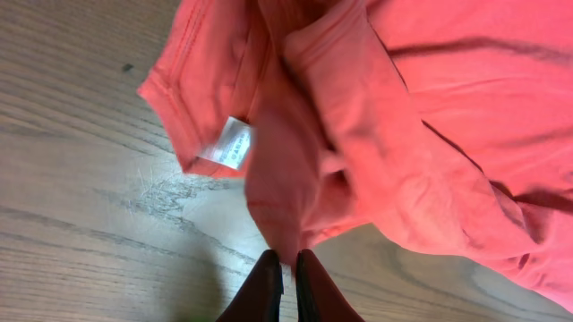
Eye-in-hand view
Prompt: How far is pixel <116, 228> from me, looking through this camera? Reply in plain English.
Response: The distance between the lens and pixel <116, 228> is 8.6 in.

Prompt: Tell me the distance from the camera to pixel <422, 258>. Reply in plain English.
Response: The camera is separated from pixel <422, 258> by 11.1 in.

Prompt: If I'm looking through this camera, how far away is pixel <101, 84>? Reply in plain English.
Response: Seen from the camera, pixel <101, 84> lies at a depth of 7.4 in.

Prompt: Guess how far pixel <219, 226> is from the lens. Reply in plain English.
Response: The z-distance from the camera to pixel <219, 226> is 9.2 in.

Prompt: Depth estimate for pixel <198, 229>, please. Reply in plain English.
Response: As far as I can tell, pixel <198, 229> is 9.1 in from the camera.

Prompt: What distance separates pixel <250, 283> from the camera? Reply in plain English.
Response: The depth of pixel <250, 283> is 2.7 in.

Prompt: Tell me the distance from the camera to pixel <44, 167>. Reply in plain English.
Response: The z-distance from the camera to pixel <44, 167> is 7.7 in.

